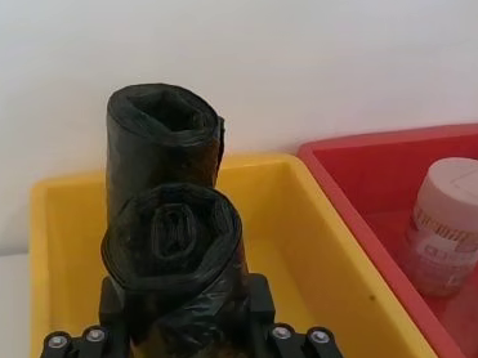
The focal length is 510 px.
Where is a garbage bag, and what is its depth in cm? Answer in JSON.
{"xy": [164, 128], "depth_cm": 20.4}
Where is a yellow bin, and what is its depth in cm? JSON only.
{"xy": [324, 281], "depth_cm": 32.3}
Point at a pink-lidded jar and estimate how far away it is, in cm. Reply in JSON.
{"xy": [468, 195], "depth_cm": 31.2}
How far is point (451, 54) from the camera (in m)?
0.351
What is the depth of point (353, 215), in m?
0.319
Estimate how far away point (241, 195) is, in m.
0.380
